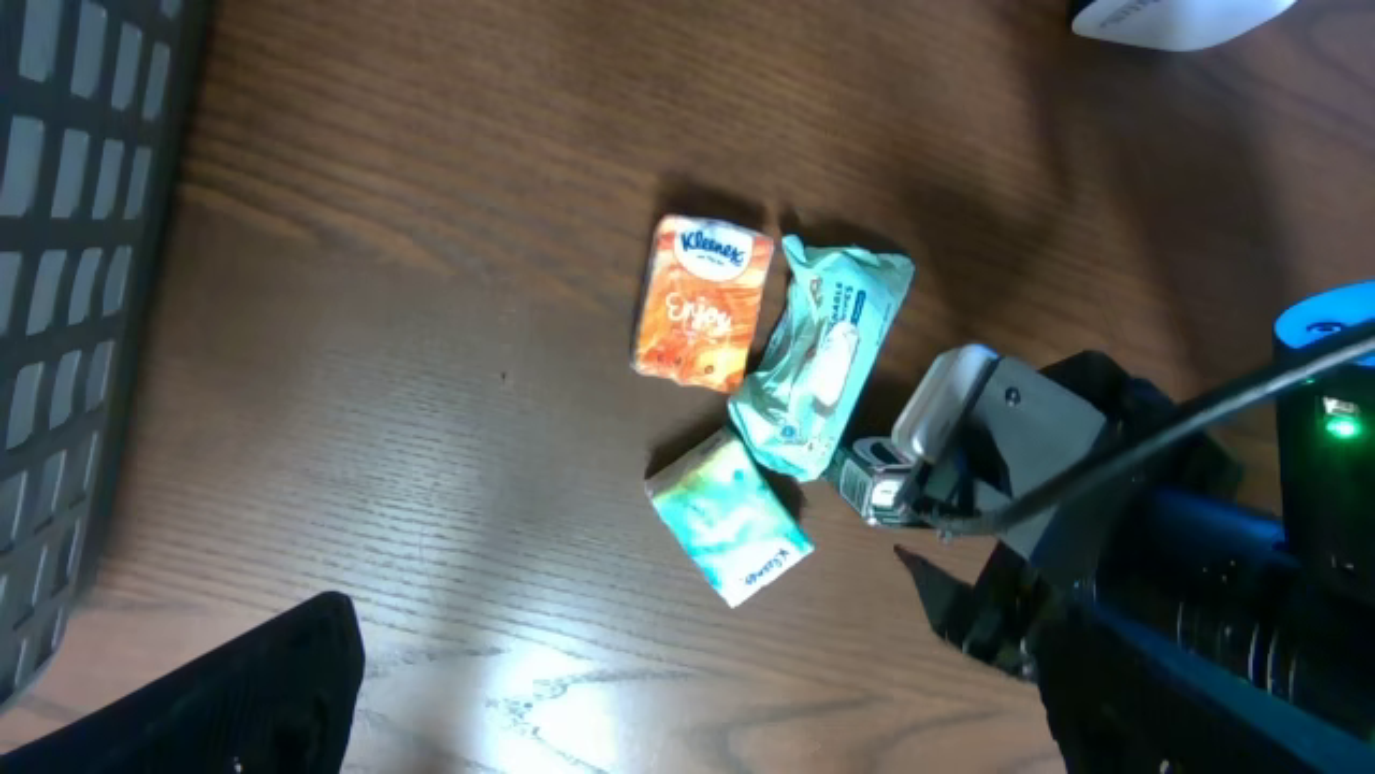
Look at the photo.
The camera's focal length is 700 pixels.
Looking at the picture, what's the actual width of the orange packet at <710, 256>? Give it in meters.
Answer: 0.052
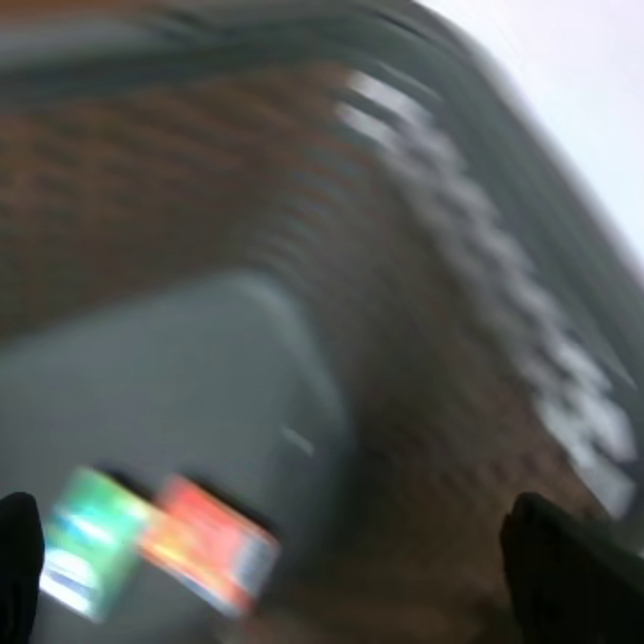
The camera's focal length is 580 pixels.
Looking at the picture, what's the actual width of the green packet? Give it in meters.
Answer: 0.062
